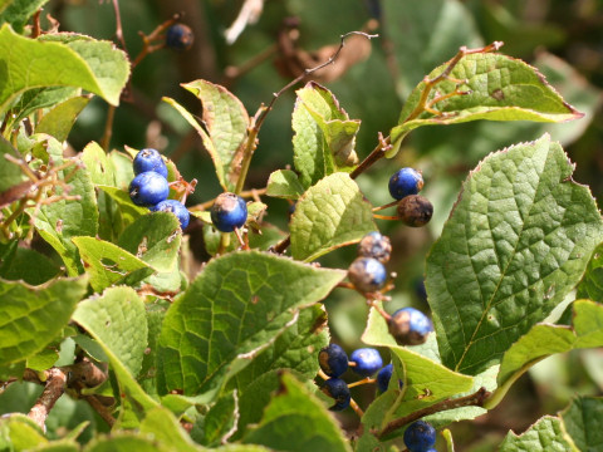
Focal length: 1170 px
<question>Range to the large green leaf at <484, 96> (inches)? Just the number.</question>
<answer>8.6</answer>
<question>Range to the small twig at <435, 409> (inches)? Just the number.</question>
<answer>8.5</answer>
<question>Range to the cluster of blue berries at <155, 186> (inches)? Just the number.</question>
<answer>8.8</answer>
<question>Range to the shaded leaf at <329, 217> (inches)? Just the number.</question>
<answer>8.4</answer>
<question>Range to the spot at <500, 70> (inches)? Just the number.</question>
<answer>8.6</answer>
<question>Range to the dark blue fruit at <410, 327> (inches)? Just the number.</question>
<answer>8.0</answer>
